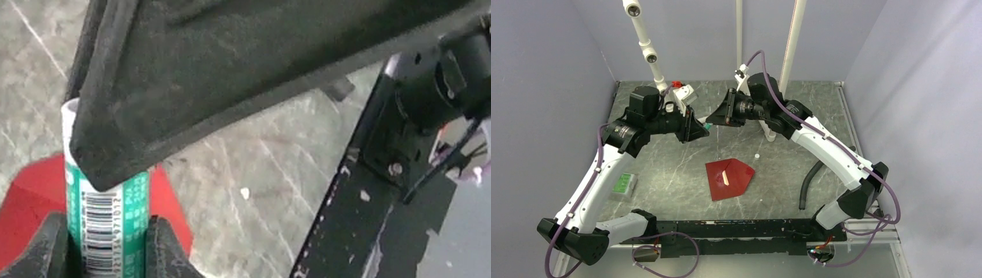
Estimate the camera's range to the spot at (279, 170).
The spot at (279, 170) lies at roughly 55.1 cm from the camera.
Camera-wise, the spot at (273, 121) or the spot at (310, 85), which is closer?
Of the two, the spot at (273, 121) and the spot at (310, 85), the one nearest the camera is the spot at (310, 85).
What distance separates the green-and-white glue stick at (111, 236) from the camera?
Seen from the camera, the green-and-white glue stick at (111, 236) lies at a depth of 11.9 cm.
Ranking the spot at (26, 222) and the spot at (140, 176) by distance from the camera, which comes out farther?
In terms of distance to the camera, between the spot at (26, 222) and the spot at (140, 176) the larger belongs to the spot at (26, 222).
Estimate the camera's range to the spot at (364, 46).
In camera coordinates, the spot at (364, 46) has a depth of 10.7 cm.
